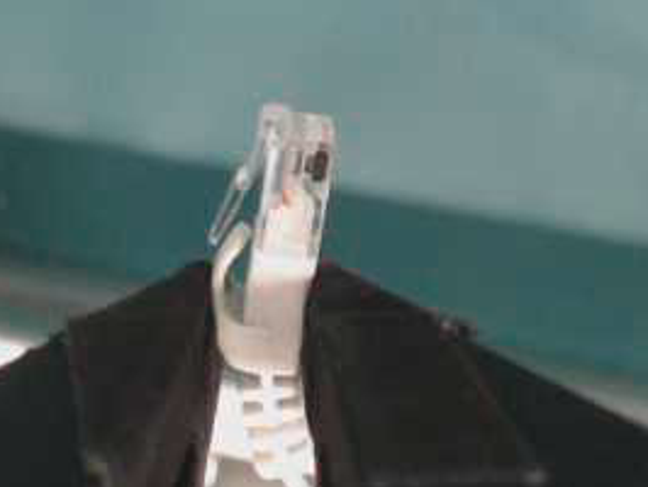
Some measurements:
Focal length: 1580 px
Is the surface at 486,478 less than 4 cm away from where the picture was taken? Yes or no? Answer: no
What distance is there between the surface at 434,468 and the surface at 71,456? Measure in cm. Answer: 2.1 cm
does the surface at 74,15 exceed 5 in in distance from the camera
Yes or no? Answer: yes
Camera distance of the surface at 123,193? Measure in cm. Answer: 24.5 cm
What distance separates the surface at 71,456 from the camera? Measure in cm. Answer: 9.2 cm
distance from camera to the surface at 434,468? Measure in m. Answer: 0.092 m
